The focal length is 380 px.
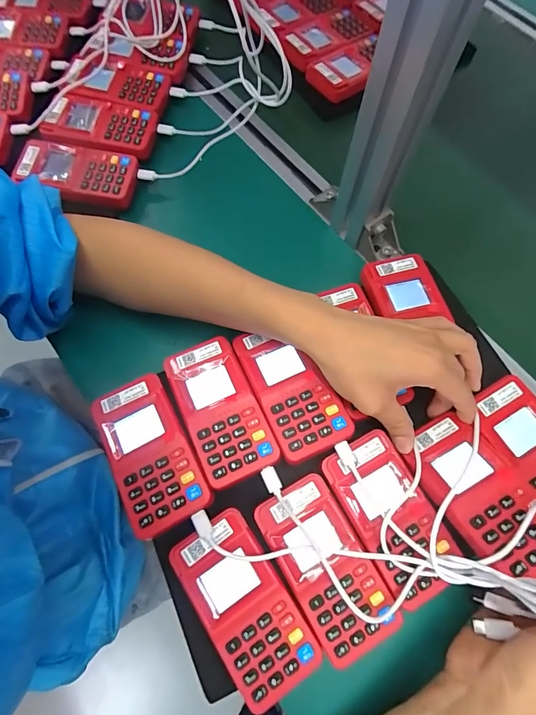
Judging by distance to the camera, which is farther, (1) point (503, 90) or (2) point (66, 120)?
(1) point (503, 90)

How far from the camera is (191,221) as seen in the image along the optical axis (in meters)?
0.43

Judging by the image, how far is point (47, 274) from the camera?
0.27 m

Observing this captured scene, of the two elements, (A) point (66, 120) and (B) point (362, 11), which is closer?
(A) point (66, 120)

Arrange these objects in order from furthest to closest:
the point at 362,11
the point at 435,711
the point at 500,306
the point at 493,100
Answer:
1. the point at 500,306
2. the point at 493,100
3. the point at 362,11
4. the point at 435,711

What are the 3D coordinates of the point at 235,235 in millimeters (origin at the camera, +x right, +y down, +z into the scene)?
(-38, -142, 436)

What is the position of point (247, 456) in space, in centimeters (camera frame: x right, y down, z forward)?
(-1.6, 7.7, 29.2)

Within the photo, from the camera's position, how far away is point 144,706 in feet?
2.88

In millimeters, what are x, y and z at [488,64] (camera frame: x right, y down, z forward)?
(301, -399, 513)

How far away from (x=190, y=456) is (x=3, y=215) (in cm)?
21.0

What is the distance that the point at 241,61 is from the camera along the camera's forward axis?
16.77 inches

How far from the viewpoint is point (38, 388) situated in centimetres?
48.3

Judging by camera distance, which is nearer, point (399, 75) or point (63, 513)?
point (399, 75)

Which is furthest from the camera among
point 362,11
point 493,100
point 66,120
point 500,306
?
point 500,306

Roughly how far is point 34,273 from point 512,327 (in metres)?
0.67

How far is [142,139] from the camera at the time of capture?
0.41m

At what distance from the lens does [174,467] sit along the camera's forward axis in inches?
11.33

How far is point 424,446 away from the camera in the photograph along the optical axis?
304 mm

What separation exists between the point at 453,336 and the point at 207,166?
328 mm

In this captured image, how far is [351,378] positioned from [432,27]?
0.691ft

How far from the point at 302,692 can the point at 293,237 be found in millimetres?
415

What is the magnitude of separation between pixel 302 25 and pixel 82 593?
709mm

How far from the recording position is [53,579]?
36.8 cm
